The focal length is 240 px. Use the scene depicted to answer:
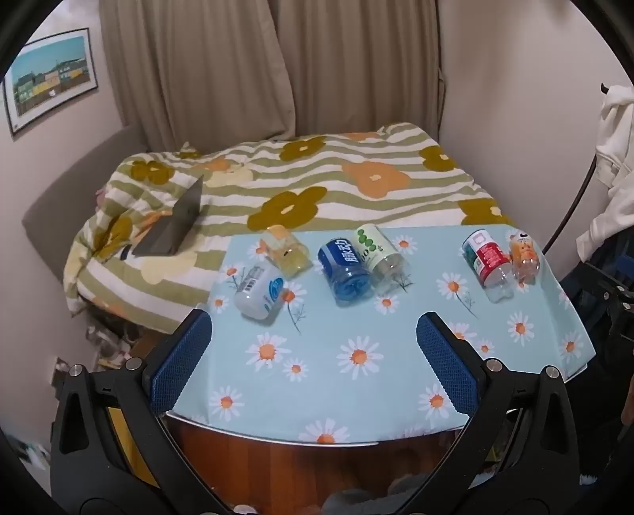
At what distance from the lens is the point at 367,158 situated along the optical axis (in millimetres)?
1117

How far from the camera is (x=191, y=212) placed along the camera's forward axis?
2.888ft

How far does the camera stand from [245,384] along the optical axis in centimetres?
29.3

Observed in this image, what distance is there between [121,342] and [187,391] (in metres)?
1.090

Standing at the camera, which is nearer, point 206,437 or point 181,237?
point 206,437

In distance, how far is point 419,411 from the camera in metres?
0.240

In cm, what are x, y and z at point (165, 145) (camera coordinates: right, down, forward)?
(-107.7, -69.6, 141.4)

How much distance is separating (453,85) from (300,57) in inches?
36.19

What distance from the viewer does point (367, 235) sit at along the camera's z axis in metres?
0.403

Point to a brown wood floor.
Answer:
(301,468)

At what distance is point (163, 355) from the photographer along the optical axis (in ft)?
0.226

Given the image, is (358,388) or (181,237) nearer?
(358,388)

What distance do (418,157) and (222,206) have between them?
95.3 cm

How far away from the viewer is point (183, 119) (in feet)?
4.488

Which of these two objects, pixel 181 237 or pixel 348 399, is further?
pixel 181 237

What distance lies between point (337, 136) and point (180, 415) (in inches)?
55.36

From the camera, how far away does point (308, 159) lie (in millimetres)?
1143

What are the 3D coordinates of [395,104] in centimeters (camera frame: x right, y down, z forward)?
(54.9, -94.8, 142.2)
